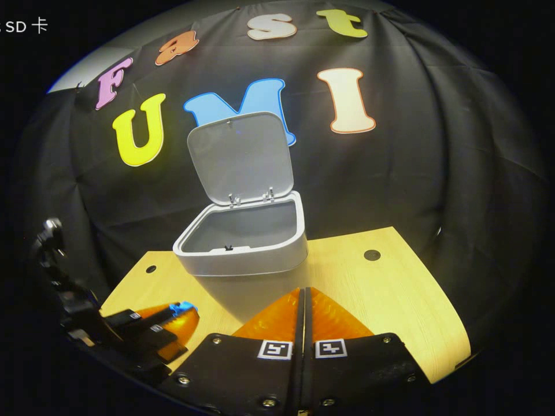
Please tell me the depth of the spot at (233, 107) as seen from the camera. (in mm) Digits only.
516
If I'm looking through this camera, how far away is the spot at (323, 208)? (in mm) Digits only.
669
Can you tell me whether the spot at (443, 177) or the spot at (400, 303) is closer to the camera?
spot at (400, 303)
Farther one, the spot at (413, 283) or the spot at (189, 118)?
spot at (189, 118)
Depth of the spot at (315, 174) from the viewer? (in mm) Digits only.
621
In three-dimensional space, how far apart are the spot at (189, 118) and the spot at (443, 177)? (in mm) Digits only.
978
